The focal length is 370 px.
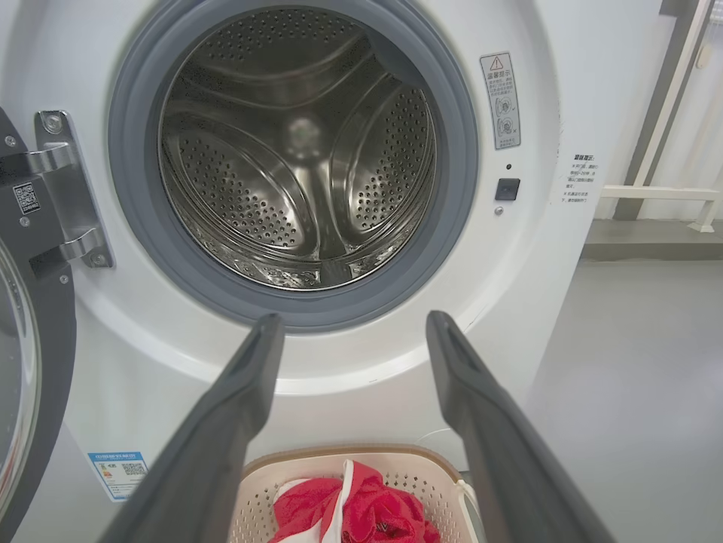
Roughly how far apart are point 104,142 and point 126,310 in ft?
0.537

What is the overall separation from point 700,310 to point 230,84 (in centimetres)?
128.3

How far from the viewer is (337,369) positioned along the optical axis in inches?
17.23

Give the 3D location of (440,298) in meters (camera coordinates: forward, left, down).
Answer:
(0.408, -0.088, 0.030)

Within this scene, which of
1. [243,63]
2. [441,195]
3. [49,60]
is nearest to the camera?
[49,60]

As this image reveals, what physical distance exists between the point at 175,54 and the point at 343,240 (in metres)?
0.459

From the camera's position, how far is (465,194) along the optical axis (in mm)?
353

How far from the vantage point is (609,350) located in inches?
33.47

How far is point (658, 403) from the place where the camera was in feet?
2.343

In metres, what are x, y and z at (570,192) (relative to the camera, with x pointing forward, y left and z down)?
(0.351, -0.201, -0.075)

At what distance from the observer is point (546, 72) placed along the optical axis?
0.979 feet

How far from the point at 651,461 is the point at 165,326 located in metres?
0.763

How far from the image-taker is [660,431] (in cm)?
65.6

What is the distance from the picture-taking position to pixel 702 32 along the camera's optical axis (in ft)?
3.638

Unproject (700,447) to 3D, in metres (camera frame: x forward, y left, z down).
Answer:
(0.628, -0.590, 0.307)

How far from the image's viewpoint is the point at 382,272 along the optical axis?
0.413m

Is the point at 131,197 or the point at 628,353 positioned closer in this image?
the point at 131,197

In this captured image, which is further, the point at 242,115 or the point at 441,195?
the point at 242,115

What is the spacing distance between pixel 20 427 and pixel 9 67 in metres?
0.246

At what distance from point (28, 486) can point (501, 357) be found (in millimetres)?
457

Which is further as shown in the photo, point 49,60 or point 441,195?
point 441,195

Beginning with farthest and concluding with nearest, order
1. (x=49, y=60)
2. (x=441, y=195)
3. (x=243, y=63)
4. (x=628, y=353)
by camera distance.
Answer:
(x=628, y=353) → (x=243, y=63) → (x=441, y=195) → (x=49, y=60)

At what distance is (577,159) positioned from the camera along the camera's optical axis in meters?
0.336
